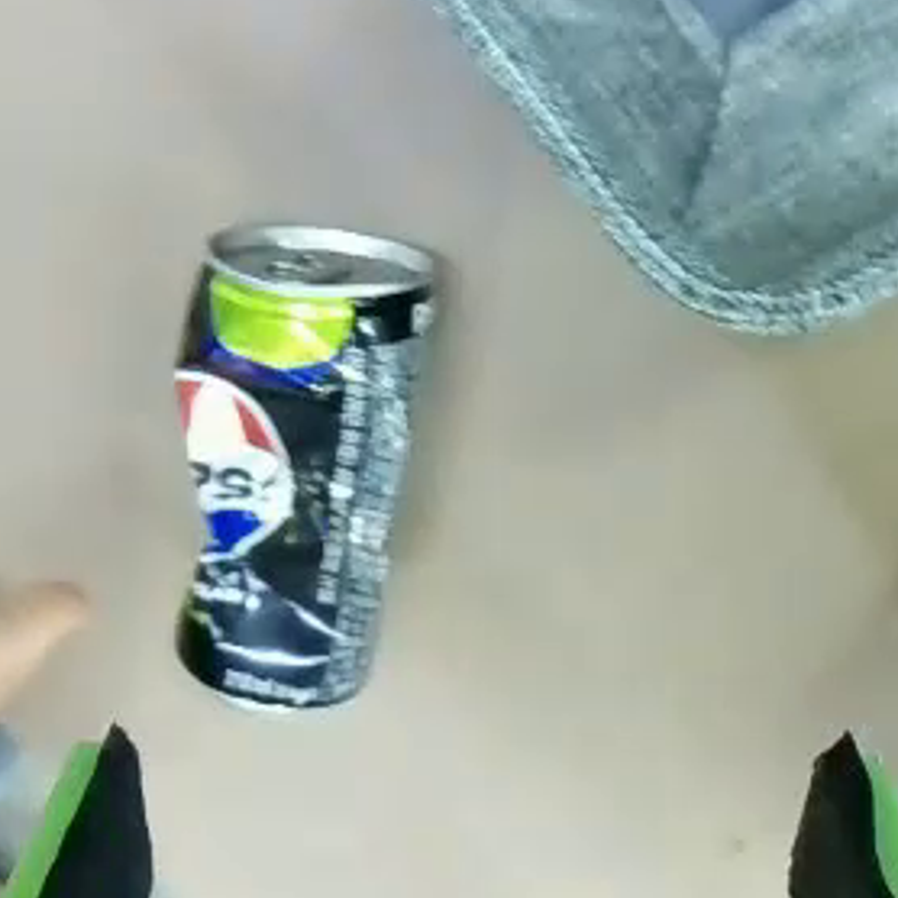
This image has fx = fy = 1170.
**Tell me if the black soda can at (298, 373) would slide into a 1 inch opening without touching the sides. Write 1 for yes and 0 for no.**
0

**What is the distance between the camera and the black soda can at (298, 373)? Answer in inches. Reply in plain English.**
The black soda can at (298, 373) has a depth from the camera of 9.5 inches.

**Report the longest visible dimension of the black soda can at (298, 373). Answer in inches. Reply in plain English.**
From one end to the other, the black soda can at (298, 373) is roughly 4.5 inches.

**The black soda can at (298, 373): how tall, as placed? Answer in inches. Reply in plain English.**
The black soda can at (298, 373) stands 1.9 inches high.

